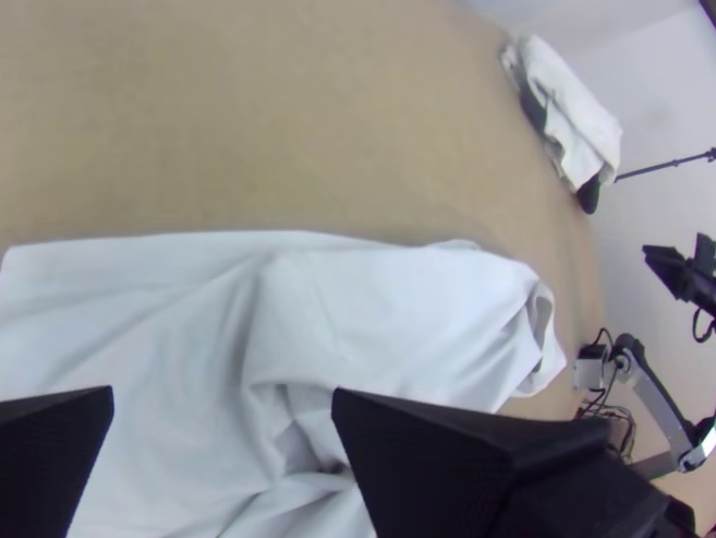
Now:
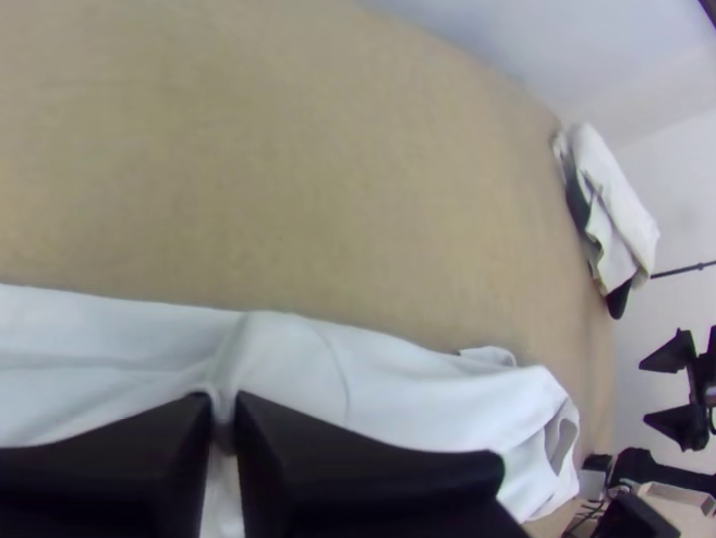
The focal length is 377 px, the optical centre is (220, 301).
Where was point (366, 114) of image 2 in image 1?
[310, 55]
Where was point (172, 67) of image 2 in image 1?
[136, 46]
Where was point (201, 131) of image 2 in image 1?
[170, 95]
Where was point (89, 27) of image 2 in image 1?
[58, 25]
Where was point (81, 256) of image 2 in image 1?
[93, 211]
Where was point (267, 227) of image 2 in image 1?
[239, 163]
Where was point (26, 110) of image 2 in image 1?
[21, 104]
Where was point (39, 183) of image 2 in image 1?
[46, 160]
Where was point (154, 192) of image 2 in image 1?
[142, 150]
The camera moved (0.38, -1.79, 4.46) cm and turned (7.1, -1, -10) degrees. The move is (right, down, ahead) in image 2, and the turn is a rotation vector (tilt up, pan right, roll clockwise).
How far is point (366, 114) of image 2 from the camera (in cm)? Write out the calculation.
Same point in image 1: (310, 55)
Lens distortion: too large to triangulate
Depth by eye ≈ 25.2 cm
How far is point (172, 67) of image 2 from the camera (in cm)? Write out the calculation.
Same point in image 1: (136, 46)
Lens distortion: too large to triangulate
Depth by eye ≈ 20.5 cm
